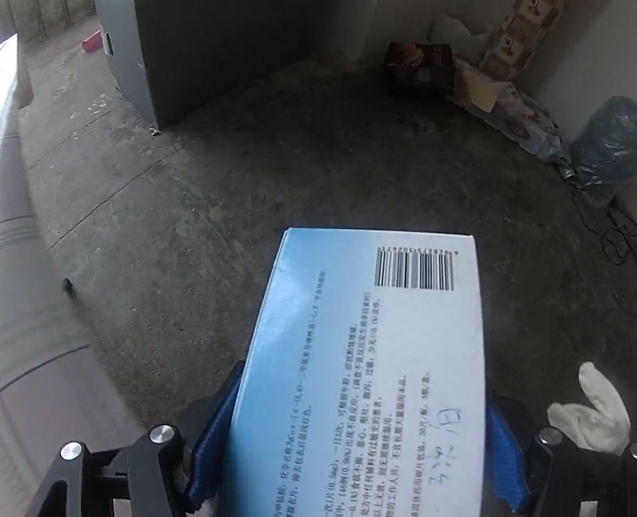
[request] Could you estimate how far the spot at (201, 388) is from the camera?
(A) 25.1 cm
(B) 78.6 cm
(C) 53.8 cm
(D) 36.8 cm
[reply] (C)
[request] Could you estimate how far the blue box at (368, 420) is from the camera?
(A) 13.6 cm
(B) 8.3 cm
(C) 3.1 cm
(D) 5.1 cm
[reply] (B)
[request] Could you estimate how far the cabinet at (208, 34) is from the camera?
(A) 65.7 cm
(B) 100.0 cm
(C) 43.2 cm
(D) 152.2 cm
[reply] (A)
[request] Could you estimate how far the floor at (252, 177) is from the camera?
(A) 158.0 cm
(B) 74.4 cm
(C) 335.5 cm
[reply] (B)
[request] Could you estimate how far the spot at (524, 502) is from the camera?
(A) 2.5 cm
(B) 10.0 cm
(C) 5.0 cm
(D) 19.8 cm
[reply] (C)
